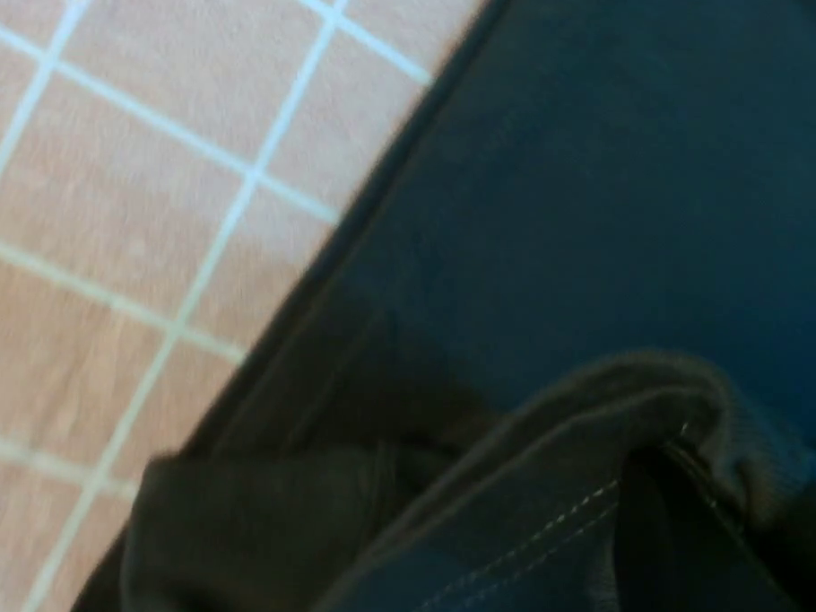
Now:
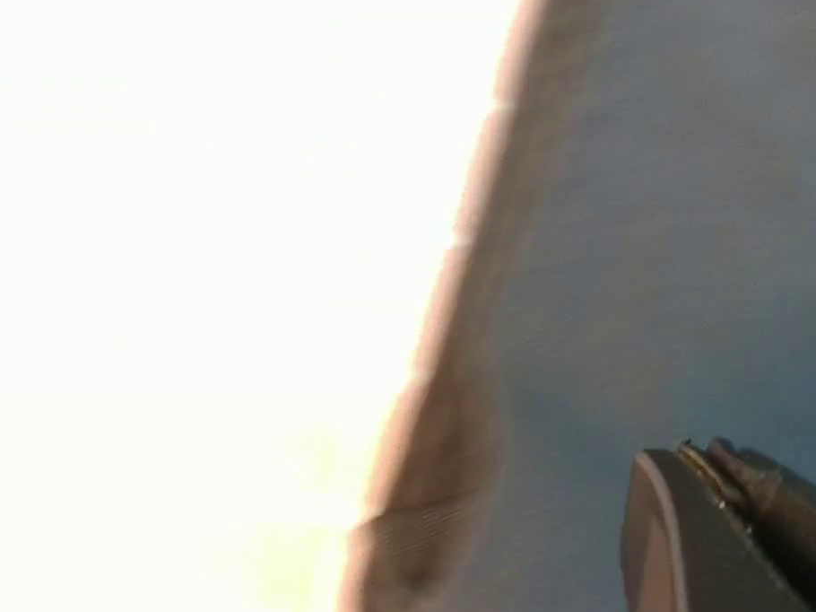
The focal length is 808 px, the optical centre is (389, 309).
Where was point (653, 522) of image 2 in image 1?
on the gripper
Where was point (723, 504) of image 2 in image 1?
on the gripper
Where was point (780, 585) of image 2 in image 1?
on the gripper
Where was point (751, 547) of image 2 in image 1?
on the gripper
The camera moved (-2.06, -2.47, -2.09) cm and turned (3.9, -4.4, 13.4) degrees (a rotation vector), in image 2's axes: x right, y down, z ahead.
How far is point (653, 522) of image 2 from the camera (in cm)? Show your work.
Match in image 1: it moves with the camera, so can't triangulate
Depth by eye: about 10.7 cm
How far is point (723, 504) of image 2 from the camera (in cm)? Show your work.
Match in image 1: it moves with the camera, so can't triangulate
Depth by eye: about 9.9 cm
